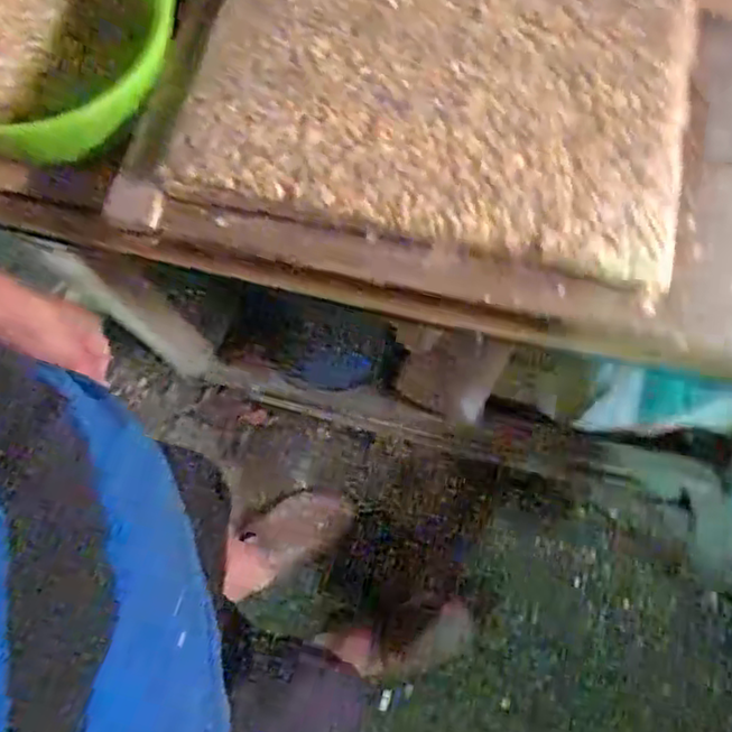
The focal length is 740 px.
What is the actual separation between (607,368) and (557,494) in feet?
1.03

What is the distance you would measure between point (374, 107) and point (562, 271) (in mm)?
188

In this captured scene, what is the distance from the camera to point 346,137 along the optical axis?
1.754ft

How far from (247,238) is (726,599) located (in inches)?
43.17

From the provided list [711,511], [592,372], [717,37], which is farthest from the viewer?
[711,511]

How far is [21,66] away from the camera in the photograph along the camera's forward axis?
63.5 cm

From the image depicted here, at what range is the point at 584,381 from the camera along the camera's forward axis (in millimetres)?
1113

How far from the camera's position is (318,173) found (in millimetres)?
522

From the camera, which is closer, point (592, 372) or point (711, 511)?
point (592, 372)

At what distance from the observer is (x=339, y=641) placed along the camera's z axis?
132.1cm

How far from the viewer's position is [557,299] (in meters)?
0.53

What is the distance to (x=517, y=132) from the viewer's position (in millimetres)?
526

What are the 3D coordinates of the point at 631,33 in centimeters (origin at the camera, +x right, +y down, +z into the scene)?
(20.8, -26.2, 53.7)

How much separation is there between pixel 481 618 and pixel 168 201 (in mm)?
1010

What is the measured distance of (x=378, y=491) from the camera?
133.5 cm

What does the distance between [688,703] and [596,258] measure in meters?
1.05

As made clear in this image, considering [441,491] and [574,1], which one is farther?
[441,491]

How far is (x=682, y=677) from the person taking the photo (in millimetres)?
1253

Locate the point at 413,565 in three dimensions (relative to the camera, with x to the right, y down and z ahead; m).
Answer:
(0.086, 0.344, 1.323)

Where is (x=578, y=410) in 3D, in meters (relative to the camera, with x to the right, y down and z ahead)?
(0.346, 0.071, 1.173)

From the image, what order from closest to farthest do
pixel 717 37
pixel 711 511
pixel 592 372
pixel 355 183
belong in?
pixel 355 183 → pixel 717 37 → pixel 592 372 → pixel 711 511

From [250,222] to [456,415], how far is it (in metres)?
0.82
